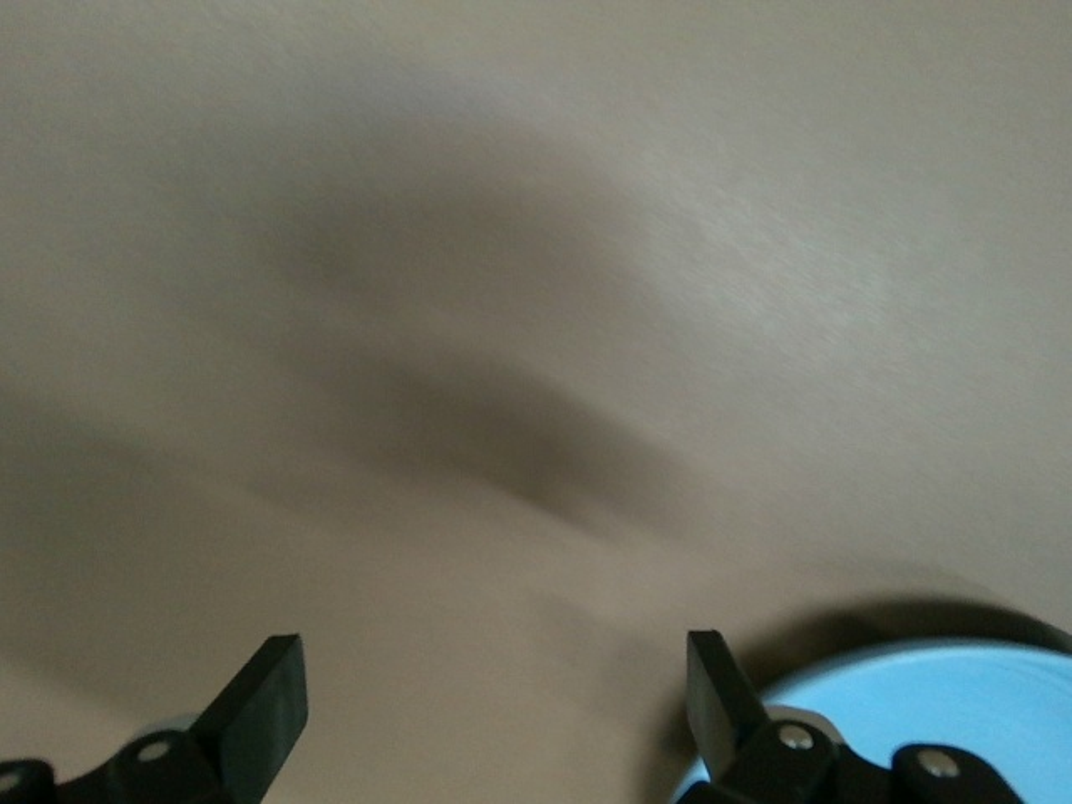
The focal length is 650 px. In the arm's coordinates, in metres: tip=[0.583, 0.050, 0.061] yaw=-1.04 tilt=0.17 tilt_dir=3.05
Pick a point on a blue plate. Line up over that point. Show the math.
Blue plate: at (903, 722)
Where the gripper would land: (524, 532)
Offset right in the image ~ 0.133 m
Offset up in the image ~ -0.065 m
Image right, in the arm's axes = (cos(yaw), sin(yaw)) = (cos(-1.04), sin(-1.04)) = (0.506, -0.862)
Image up, in the arm's axes = (-sin(yaw), cos(yaw)) = (0.862, 0.506)
Move = offset right * image right + offset up * image up = 0.133 * (0.506, -0.862) + (-0.065) * (0.862, 0.506) = (0.011, -0.148) m
New position = tip + move = (0.583, 0.050) + (0.011, -0.148) = (0.594, -0.098) m
Length of the move = sqrt(0.011**2 + (-0.148)**2) = 0.148 m
Lined up to begin with (within 0.02 m)? 0.148 >= 0.02, so no
